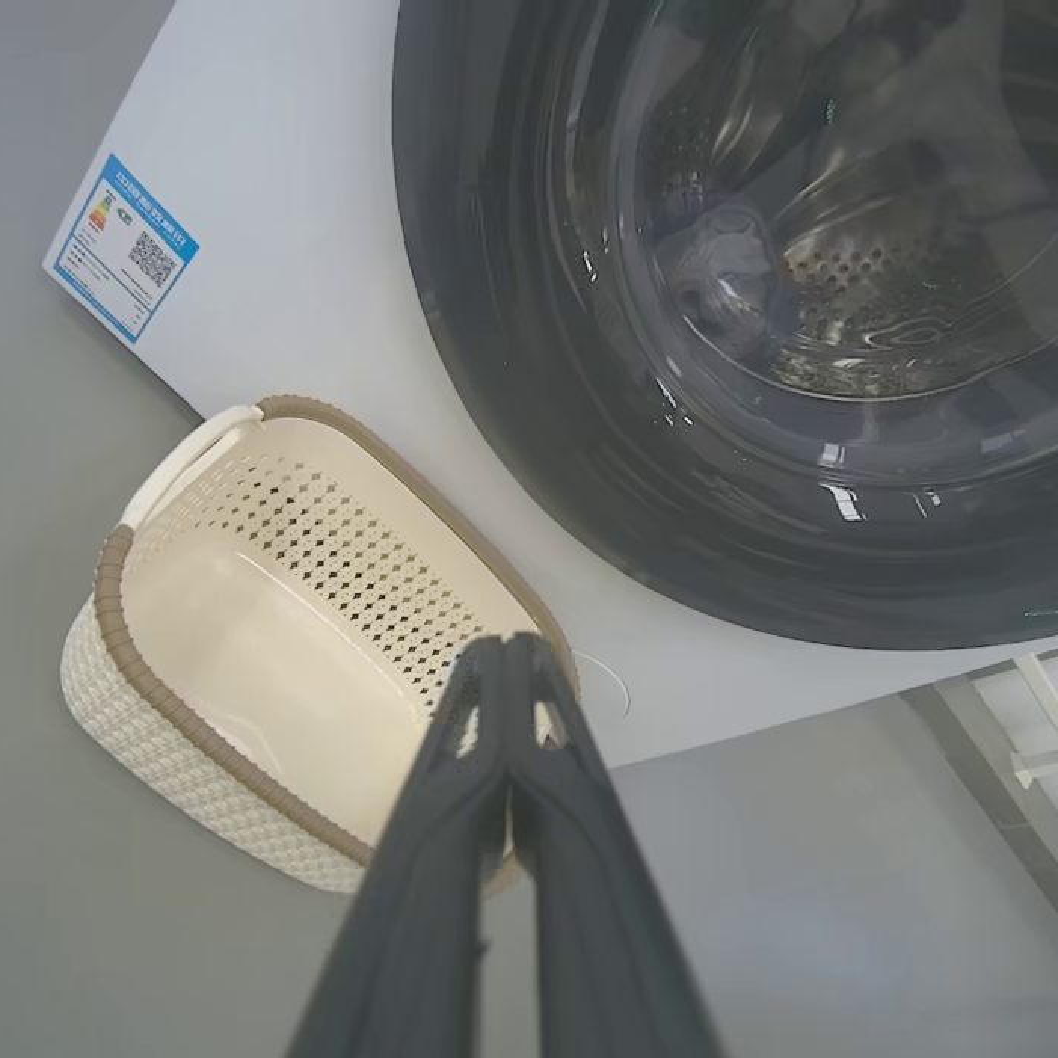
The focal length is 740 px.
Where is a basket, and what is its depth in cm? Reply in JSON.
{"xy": [302, 583], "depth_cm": 53.9}
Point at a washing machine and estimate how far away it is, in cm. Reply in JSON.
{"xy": [912, 329], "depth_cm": 38.4}
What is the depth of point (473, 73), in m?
0.309
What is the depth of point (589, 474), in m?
0.408
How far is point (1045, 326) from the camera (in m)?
0.359
